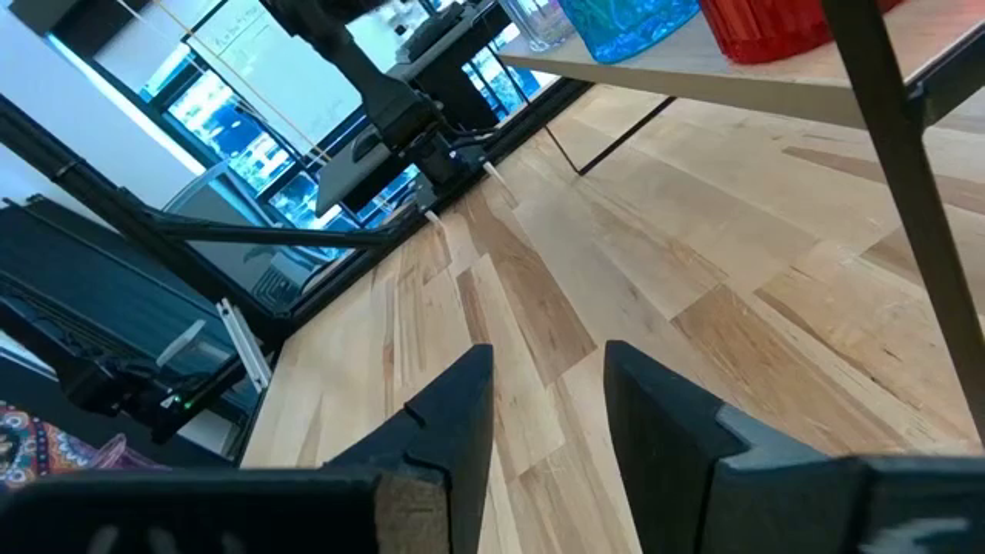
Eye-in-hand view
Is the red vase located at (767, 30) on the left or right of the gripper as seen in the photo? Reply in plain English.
Horizontally, the red vase located at (767, 30) is offset from the gripper to the right.
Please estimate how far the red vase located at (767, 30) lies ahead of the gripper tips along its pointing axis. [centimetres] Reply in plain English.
Looking down the gripper's axis, the fingertips are behind the red vase located at (767, 30) by 5.0 centimetres.
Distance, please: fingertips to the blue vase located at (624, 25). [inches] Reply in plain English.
The Euclidean distance from the gripper fingertips to the blue vase located at (624, 25) is 6.2 inches.
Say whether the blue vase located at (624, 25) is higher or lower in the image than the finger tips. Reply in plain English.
In the image, the blue vase located at (624, 25) appears higher than the finger tips.
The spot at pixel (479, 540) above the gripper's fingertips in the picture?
No.
